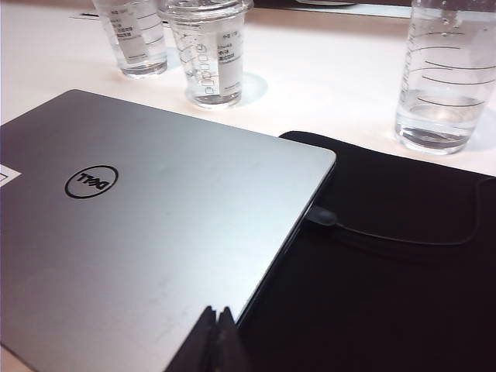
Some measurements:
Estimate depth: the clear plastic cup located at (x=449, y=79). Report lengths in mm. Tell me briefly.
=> The clear plastic cup located at (x=449, y=79) lies at roughly 273 mm from the camera.
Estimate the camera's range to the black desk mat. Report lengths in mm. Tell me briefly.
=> The black desk mat sits 207 mm from the camera.
